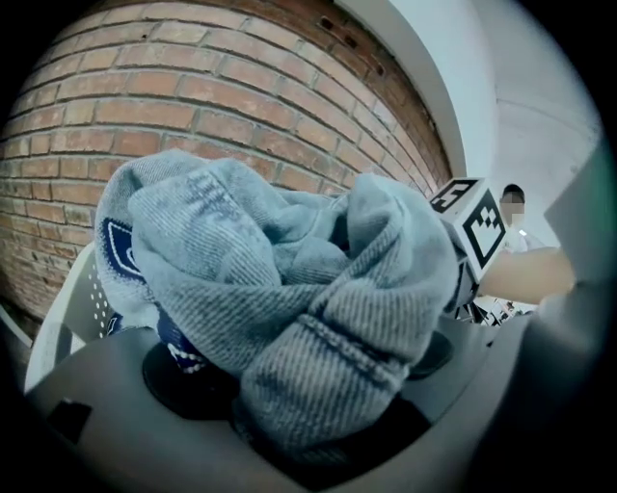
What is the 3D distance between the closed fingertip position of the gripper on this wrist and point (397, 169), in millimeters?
570

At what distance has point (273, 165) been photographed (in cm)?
28.5

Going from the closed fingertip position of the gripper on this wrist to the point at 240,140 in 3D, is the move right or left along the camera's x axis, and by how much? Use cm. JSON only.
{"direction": "left", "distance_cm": 13.2}

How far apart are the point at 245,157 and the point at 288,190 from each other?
121mm

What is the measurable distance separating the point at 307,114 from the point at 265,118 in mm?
90

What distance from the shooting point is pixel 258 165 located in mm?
272

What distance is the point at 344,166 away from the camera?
0.356 meters

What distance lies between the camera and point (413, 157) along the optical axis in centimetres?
44.5

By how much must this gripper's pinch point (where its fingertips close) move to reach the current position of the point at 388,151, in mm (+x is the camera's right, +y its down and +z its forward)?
(258, -351, 275)

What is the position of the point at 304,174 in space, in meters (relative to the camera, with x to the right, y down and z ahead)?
(-0.003, -0.164, 0.325)

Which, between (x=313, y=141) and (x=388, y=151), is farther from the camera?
(x=388, y=151)

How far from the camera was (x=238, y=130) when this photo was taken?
21.9cm

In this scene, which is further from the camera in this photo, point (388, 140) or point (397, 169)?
point (397, 169)

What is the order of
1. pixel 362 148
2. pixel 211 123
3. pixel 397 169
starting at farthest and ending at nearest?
pixel 397 169 → pixel 362 148 → pixel 211 123

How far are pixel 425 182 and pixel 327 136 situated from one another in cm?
61.6

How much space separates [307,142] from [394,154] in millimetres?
331

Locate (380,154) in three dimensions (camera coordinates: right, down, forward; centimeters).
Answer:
(23.2, -27.7, 38.0)

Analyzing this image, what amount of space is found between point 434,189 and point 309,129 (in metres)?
0.829

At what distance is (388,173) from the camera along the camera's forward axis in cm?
43.6

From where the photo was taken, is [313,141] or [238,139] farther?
[313,141]

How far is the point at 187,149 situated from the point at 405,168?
2.188 ft

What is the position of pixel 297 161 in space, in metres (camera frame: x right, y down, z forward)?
(-0.018, -0.186, 0.301)

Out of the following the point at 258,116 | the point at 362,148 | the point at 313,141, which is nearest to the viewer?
the point at 258,116

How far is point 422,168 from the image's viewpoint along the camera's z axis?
0.508m

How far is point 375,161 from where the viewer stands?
38.7 centimetres

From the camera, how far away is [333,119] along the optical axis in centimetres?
27.5
